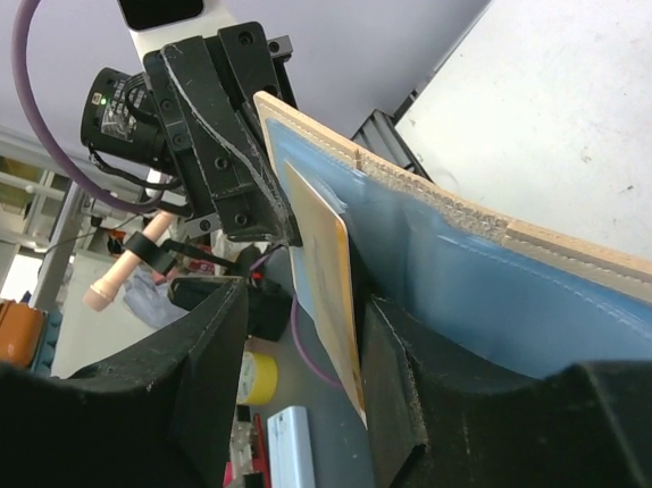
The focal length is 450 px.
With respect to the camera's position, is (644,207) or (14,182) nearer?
(644,207)

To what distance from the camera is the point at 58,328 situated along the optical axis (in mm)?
2303

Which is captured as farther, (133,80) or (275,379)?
(275,379)

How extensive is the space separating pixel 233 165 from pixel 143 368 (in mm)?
153

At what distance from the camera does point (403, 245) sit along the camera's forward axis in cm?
13.4

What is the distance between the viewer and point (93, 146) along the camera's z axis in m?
0.29

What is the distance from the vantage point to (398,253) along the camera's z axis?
0.452ft

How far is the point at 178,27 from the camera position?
0.746ft

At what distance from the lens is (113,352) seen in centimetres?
243.1

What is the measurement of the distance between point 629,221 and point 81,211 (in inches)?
34.62

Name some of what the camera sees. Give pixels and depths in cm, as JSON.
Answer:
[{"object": "orange-yellow card", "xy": [323, 258], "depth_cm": 15.4}, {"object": "light blue inner panel", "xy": [459, 292], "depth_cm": 12.7}]

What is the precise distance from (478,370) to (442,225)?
0.163 ft

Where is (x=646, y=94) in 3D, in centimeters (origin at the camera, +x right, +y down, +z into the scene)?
(29.1, -13.6, 40.9)

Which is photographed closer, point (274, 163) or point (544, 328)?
point (544, 328)

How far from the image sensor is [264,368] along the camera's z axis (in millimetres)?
757

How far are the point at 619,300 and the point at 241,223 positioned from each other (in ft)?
0.52

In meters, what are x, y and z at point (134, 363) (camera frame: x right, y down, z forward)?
(-0.033, 0.021, 0.076)

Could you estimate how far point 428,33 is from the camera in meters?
0.65
